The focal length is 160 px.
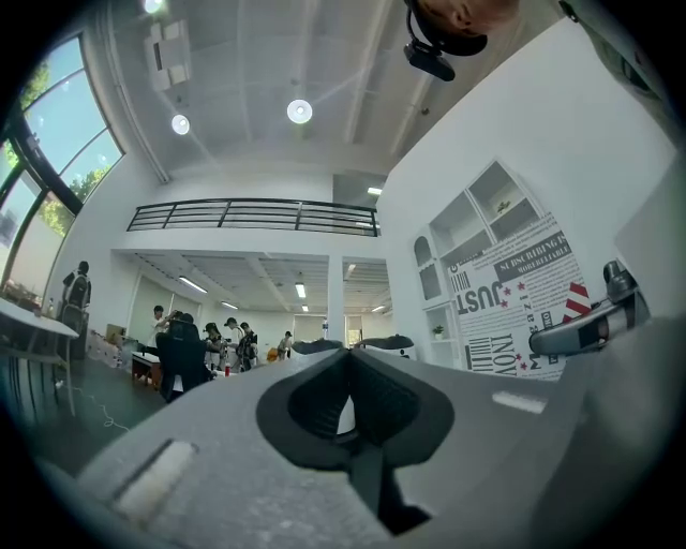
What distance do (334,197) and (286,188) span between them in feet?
4.378

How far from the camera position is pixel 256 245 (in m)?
2.422

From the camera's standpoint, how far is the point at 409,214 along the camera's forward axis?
6.567 feet

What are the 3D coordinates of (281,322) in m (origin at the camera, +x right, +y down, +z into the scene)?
(-2.581, 2.076, 6.201)

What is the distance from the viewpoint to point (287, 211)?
117.61 inches

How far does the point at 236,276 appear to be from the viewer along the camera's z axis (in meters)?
3.665

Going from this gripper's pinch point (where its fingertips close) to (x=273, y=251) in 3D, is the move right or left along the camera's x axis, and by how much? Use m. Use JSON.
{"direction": "left", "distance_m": 1.131}

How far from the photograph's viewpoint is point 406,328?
192.6 centimetres

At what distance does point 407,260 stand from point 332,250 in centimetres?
119.4

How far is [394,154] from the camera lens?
12.478 feet

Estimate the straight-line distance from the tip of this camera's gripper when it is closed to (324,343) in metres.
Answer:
1.381

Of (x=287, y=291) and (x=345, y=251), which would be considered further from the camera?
(x=287, y=291)

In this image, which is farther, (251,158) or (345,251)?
(251,158)

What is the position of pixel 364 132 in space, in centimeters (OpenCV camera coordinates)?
(52.2, -356.5, 336.8)

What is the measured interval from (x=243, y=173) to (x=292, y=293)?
3615 millimetres

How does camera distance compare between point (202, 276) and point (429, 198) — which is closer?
point (429, 198)

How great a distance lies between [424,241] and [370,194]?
3606 millimetres

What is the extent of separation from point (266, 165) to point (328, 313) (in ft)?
13.142

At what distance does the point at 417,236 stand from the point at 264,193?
3503mm

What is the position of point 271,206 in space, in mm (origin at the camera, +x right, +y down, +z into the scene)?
(-1472, -1320, 2980)

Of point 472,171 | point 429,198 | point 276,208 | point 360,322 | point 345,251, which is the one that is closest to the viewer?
point 472,171

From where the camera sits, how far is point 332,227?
3038mm

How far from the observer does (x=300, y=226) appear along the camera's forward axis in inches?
114.28

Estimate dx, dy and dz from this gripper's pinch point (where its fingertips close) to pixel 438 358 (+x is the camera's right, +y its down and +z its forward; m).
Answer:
(0.702, 0.604, 0.921)

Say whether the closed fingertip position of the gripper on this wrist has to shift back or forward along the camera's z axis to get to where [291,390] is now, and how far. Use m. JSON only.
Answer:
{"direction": "back", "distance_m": 0.052}

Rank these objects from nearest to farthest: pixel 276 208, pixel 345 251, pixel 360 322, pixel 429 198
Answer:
pixel 429 198 → pixel 345 251 → pixel 276 208 → pixel 360 322

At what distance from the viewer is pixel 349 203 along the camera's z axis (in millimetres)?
4330
